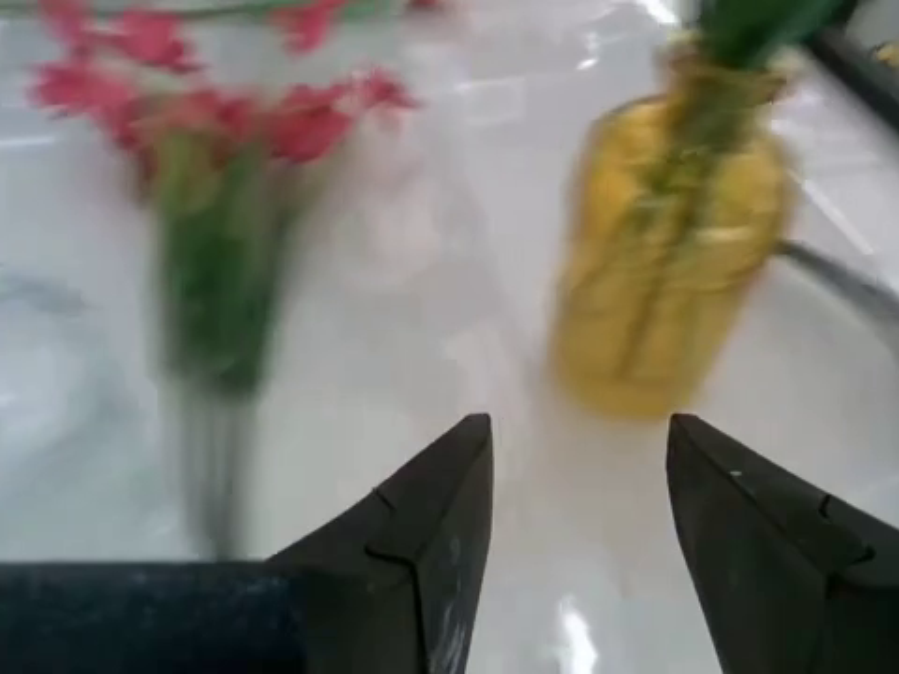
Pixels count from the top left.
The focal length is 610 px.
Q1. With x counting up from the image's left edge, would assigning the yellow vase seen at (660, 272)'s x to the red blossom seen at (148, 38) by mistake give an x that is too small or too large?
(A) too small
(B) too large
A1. B

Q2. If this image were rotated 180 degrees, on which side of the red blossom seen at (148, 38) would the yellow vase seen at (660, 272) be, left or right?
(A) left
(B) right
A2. A

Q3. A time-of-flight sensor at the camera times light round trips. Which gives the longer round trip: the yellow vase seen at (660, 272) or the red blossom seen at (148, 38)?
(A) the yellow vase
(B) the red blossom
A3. B

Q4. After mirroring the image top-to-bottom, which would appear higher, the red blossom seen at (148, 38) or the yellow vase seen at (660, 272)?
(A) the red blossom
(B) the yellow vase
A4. B

